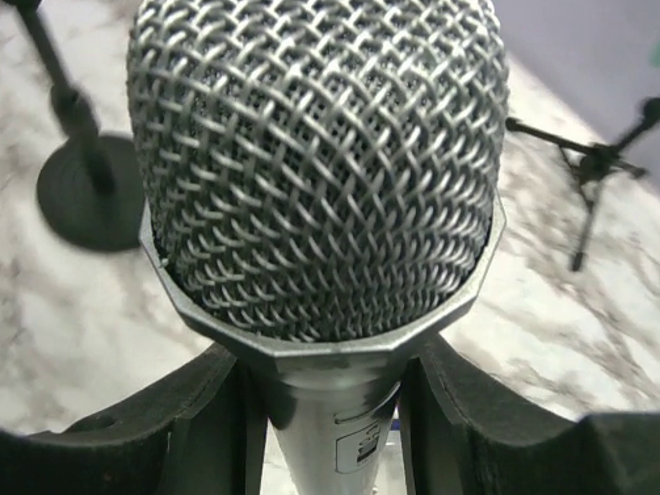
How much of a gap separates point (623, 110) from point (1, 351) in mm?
693

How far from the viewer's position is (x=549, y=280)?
532 mm

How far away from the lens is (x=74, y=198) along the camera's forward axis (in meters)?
0.447

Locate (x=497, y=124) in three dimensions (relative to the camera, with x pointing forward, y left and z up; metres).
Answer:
(0.070, -0.023, 0.017)

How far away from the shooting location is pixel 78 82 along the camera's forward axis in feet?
1.683

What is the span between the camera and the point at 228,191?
0.065 m

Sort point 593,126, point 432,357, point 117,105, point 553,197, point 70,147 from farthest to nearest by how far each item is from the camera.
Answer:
point 593,126 → point 553,197 → point 117,105 → point 70,147 → point 432,357

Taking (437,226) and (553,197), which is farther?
(553,197)

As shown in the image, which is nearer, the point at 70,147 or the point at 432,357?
the point at 432,357

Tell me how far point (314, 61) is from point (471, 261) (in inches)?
1.56

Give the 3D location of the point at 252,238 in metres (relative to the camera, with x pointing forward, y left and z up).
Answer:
(0.068, 0.010, 0.001)

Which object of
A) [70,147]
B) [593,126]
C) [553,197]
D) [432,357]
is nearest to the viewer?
[432,357]

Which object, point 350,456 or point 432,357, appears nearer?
point 432,357

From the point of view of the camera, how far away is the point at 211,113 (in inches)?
2.45

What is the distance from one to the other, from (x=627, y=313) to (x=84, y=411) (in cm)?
52.8

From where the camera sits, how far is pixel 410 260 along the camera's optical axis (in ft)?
0.234

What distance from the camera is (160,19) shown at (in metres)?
0.065

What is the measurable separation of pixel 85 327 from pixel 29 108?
222 mm

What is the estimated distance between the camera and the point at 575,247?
0.559 meters

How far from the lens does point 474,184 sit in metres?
0.072

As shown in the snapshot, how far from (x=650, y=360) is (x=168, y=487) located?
0.582 m

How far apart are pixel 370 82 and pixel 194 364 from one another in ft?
0.221

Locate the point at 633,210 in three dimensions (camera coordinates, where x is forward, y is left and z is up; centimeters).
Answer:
(60.4, -36.8, 4.5)
